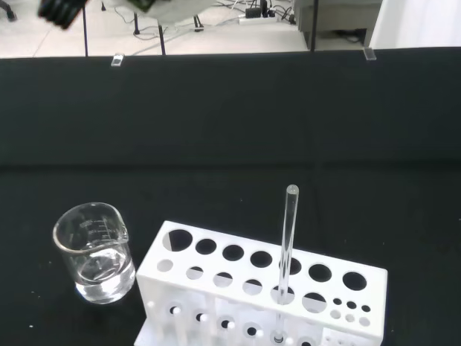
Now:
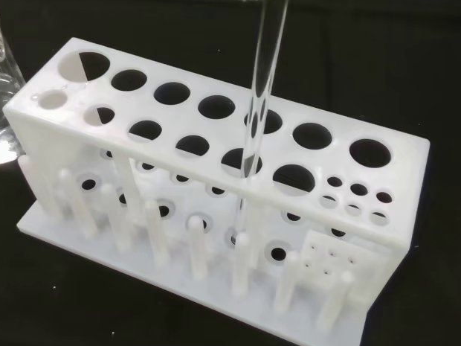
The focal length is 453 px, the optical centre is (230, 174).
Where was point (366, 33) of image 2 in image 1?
[339, 177]
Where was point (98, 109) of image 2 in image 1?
[192, 269]
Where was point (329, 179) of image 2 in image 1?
[333, 300]
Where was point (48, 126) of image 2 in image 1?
[165, 282]
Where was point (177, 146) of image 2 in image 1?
[243, 288]
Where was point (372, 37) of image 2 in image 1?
[344, 180]
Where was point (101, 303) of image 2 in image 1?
out of view
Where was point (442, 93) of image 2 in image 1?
[396, 218]
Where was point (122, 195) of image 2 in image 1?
[197, 315]
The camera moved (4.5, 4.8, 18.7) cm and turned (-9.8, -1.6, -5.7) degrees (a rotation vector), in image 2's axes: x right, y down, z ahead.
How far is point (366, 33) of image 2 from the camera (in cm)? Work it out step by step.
In image 1: (339, 177)
Lens distortion: small
With the camera's turn undone = (339, 177) rotated by (9.8, 1.6, 5.7) degrees = (357, 110)
Disparity in y = 110 − 33 = 77 px
Pixels from centre = 110 − 174 = -64 px
Depth = (focal length × move down − pixels from centre × move ahead) / disparity = (453 × 4.8 − (-64) × 18.7) / 77 = (2174.4 − (-1196.8)) / 77 = 3371.2 / 77 = 43.8 cm
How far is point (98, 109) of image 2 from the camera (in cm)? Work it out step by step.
In image 1: (192, 269)
Lens distortion: small
With the camera's turn undone = (192, 269) rotated by (9.8, 1.6, 5.7) degrees = (200, 187)
Disparity in x = 200 − 98 = 102 px
Pixels from centre = 200 − 230 = -30 px
Depth = (focal length × move right − pixels from centre × move ahead) / disparity = (453 × 4.5 − (-30) × 18.7) / 102 = (2038.5 − (-561)) / 102 = 2599.5 / 102 = 25.5 cm
